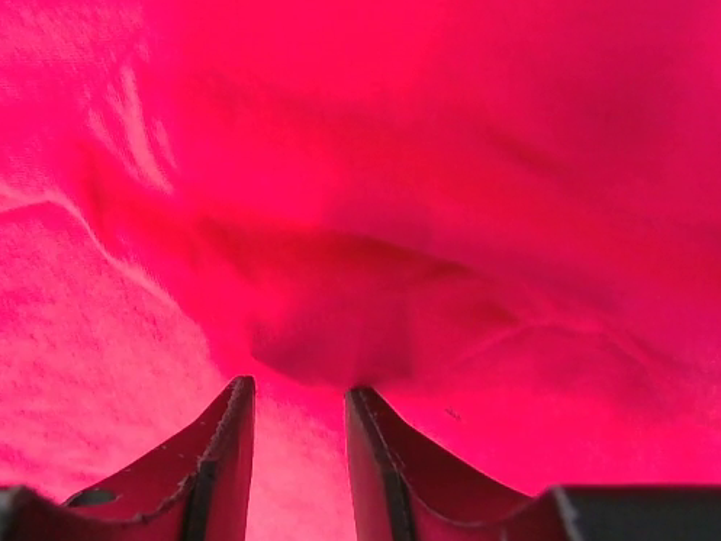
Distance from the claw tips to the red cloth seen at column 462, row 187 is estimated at 6.6 centimetres.
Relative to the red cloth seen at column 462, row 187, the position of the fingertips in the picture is lower.
